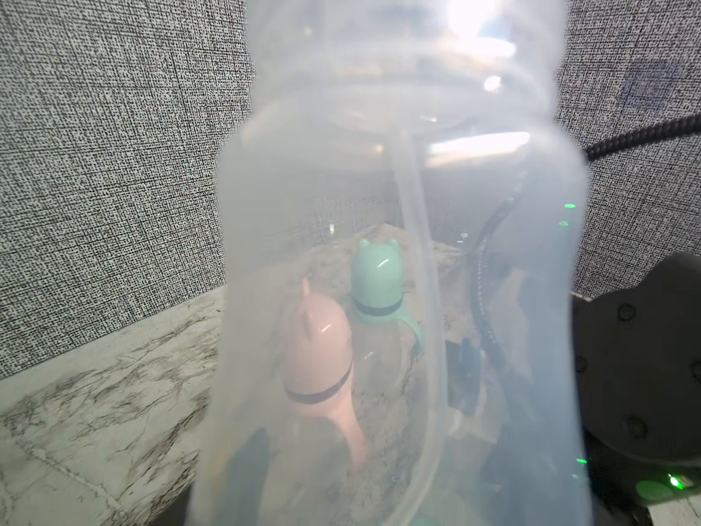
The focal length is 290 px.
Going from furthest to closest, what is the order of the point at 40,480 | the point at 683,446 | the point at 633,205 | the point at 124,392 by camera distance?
1. the point at 633,205
2. the point at 124,392
3. the point at 40,480
4. the point at 683,446

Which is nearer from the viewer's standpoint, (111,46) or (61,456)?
(61,456)

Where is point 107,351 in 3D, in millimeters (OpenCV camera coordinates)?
(-329, 114, 434)

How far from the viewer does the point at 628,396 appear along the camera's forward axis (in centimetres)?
8.9

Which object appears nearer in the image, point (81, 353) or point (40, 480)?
point (40, 480)

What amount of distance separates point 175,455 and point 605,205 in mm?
750

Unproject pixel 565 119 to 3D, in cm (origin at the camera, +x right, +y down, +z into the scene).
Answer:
(41.5, -25.9, 53.0)

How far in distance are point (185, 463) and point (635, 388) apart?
37.4 centimetres

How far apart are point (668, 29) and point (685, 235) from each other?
0.306m

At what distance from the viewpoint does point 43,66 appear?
0.386 metres

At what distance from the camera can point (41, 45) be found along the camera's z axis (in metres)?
0.380

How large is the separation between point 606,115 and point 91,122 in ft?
2.646

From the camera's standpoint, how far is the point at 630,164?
0.476m

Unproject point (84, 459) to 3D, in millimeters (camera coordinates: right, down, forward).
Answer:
(-264, 184, 319)

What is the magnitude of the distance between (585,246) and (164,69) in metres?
0.787

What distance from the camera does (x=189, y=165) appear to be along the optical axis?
517mm

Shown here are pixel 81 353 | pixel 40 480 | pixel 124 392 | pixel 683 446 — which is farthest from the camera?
pixel 81 353

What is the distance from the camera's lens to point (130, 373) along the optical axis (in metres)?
0.404

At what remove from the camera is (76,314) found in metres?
0.464

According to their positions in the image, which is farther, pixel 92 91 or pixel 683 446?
pixel 92 91

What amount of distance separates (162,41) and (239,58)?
0.349 feet

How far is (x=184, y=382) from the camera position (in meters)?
0.389

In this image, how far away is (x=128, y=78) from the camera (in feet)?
1.427
